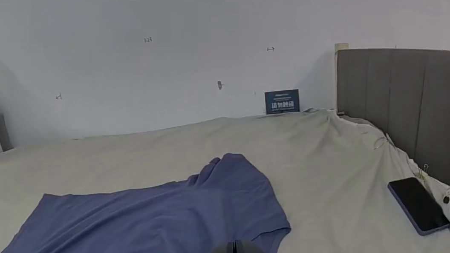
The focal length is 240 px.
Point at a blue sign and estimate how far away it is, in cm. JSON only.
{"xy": [277, 100], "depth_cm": 121.8}
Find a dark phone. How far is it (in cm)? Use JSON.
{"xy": [419, 205], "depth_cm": 38.4}
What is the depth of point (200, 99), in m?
1.21
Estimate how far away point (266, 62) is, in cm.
115.7
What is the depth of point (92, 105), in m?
1.20
